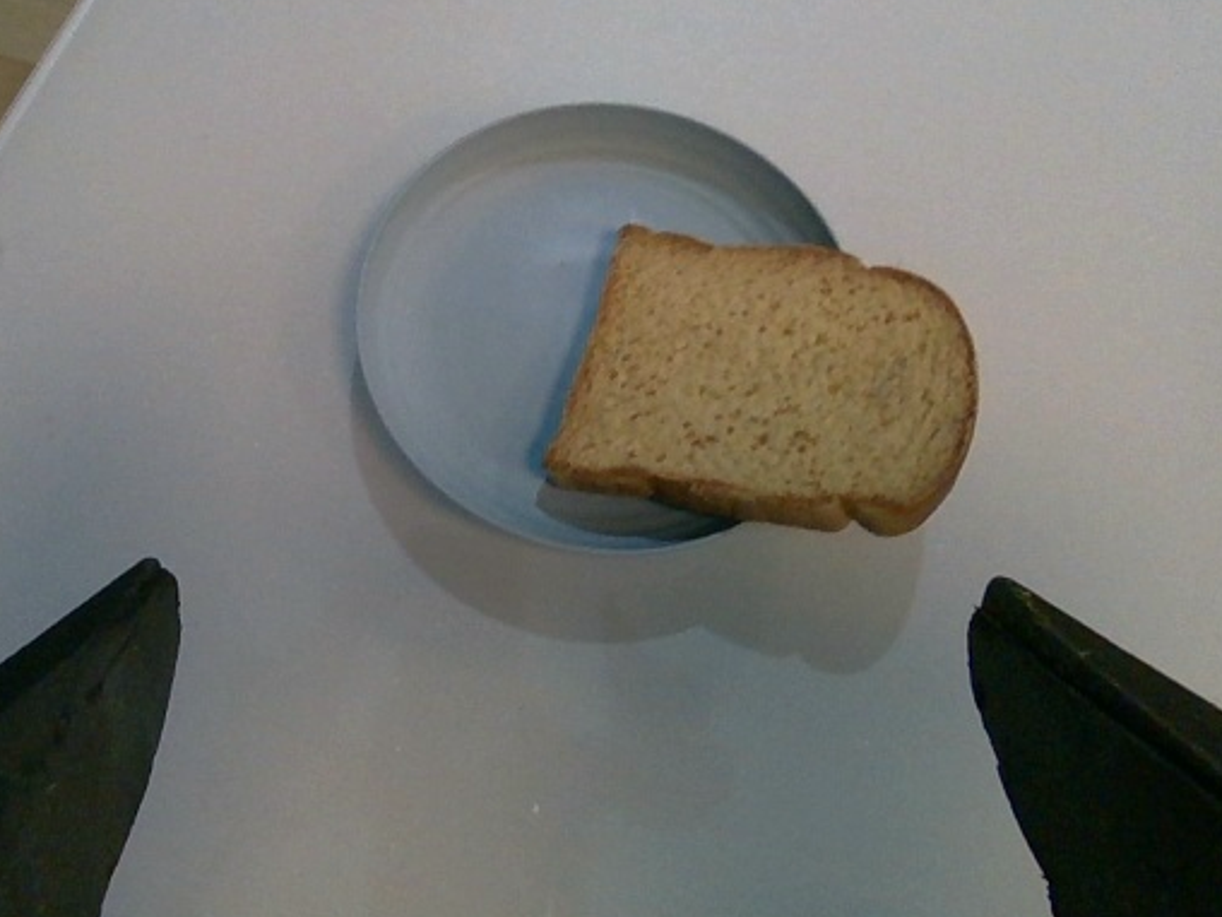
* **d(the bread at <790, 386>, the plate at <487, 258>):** 5.3 in
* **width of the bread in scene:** 5.5 in
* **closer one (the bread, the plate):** The bread
